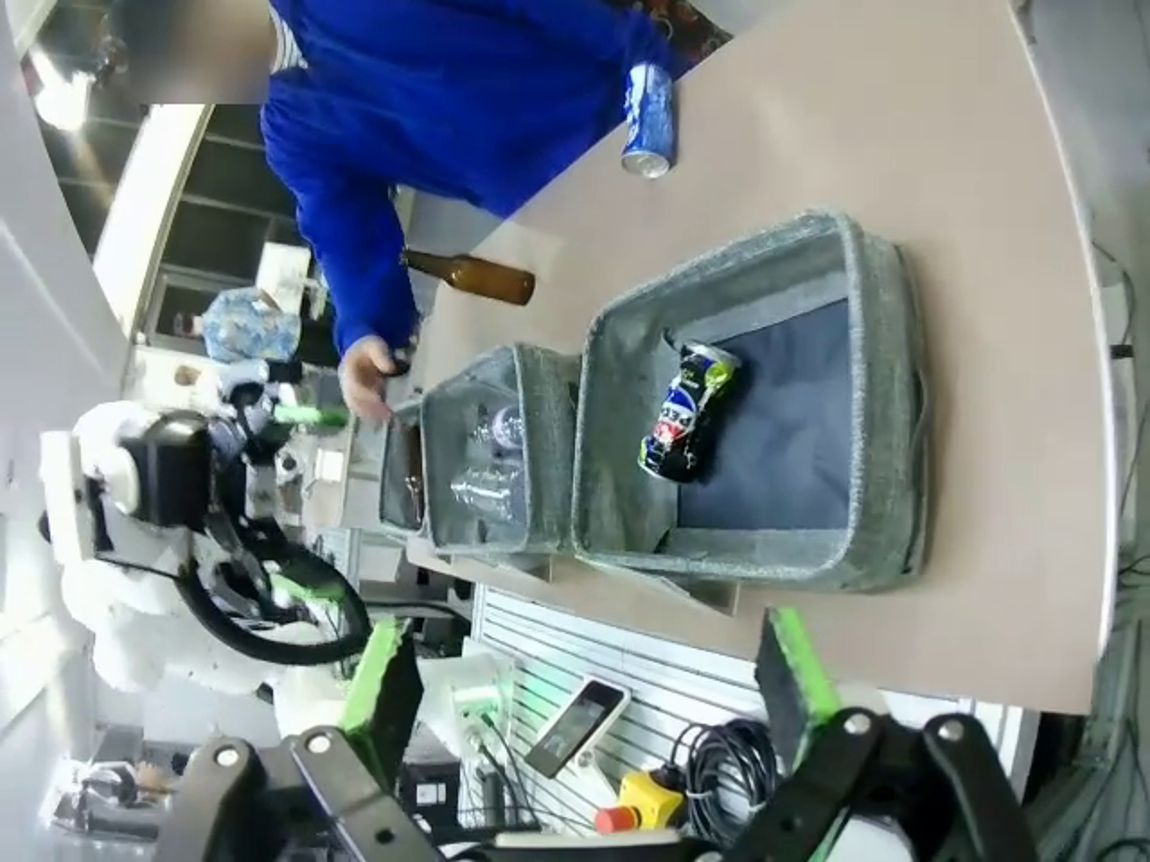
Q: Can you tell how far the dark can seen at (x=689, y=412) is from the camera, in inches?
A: 19.8 inches
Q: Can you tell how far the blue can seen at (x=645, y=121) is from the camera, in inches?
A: 24.6 inches
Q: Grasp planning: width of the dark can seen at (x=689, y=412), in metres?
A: 0.045 metres
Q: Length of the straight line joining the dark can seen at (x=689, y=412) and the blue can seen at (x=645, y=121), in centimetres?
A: 34.0 centimetres
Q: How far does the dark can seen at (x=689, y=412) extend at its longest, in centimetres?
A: 11.1 centimetres
